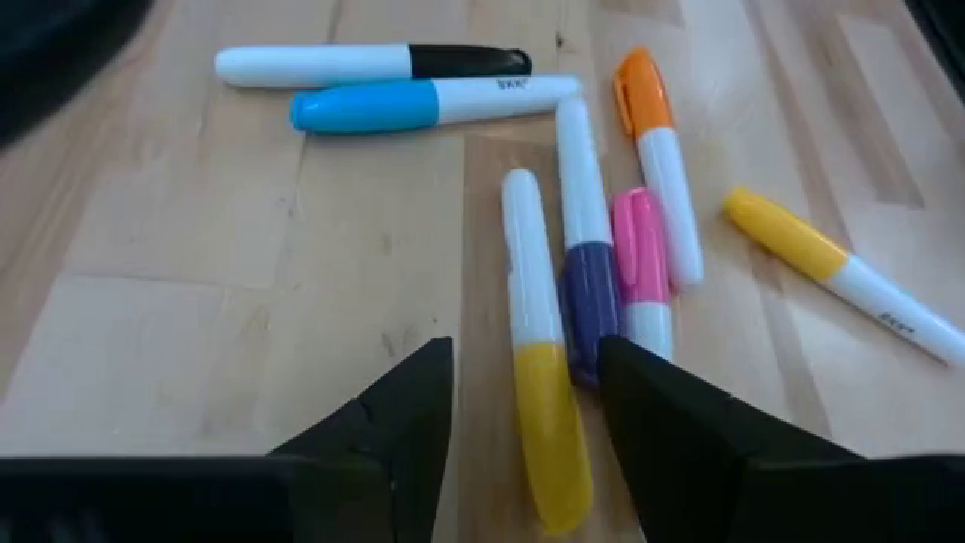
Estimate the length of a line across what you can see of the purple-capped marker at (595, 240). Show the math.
Physical size ≈ 1.2 cm
Edges: (566, 243), (613, 239)
Apparent size = √((613 − 566)² + (243 − 239)²) = 47 px
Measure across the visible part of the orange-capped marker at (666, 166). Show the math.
Physical size ≈ 1.2 cm
Edges: (644, 173), (682, 162)
Apparent size = √((682 − 644)² + (173 − 162)²) = 40 px
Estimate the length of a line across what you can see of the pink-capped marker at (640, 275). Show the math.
Physical size ≈ 1.3 cm
Edges: (619, 277), (667, 273)
Apparent size = √((667 − 619)² + (277 − 273)²) = 48 px
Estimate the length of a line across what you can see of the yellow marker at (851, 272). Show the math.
Physical size ≈ 1.2 cm
Edges: (838, 293), (860, 259)
Apparent size = √((860 − 838)² + (293 − 259)²) = 40 px
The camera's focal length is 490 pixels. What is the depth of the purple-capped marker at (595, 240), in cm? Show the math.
Depth = focal length × physical size ÷ apparent size = 490 × 1.2 ÷ 47 = 12.5 cm
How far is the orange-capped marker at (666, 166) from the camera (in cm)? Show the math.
Depth = focal length × physical size ÷ apparent size = 490 × 1.2 ÷ 40 = 14.7 cm
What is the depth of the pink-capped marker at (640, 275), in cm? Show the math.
Depth = focal length × physical size ÷ apparent size = 490 × 1.3 ÷ 48 = 13.3 cm
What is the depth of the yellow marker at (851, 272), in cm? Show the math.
Depth = focal length × physical size ÷ apparent size = 490 × 1.2 ÷ 40 = 14.7 cm
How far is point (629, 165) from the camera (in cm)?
15.5
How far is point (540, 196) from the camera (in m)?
0.141
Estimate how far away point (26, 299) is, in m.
0.099
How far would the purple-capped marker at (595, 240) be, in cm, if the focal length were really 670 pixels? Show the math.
Depth = focal length × physical size ÷ apparent size = 670 × 1.2 ÷ 47 = 17.1 cm
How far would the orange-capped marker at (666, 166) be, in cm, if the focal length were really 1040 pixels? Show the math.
Depth = focal length × physical size ÷ apparent size = 1040 × 1.2 ÷ 40 = 31.2 cm
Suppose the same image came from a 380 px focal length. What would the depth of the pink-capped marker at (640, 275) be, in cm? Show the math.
Depth = focal length × physical size ÷ apparent size = 380 × 1.3 ÷ 48 = 10.3 cm
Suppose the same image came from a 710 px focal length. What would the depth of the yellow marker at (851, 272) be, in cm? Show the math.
Depth = focal length × physical size ÷ apparent size = 710 × 1.2 ÷ 40 = 21.3 cm
